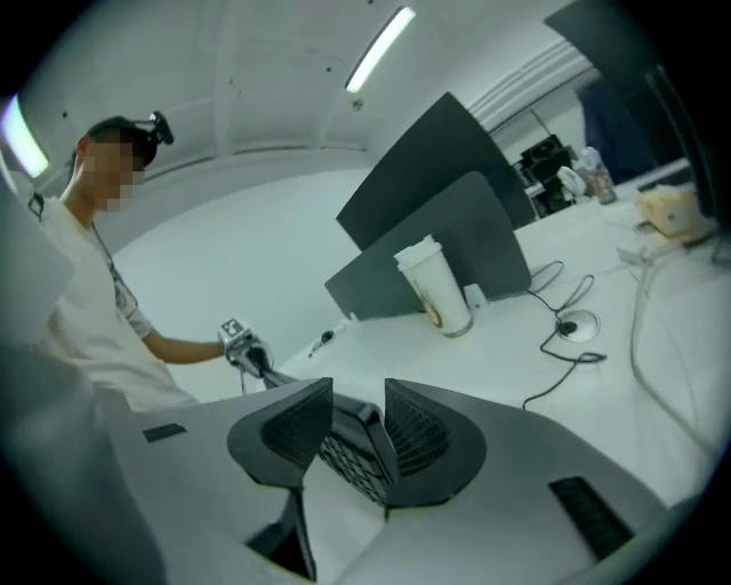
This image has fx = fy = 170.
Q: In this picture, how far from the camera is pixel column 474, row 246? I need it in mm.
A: 294
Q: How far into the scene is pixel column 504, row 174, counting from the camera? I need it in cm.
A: 28.4
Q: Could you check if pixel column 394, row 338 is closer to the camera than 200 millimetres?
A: No.
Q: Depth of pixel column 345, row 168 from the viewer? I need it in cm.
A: 251.0
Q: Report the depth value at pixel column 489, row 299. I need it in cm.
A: 33.7
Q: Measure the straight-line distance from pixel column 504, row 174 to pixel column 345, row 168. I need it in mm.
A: 2923
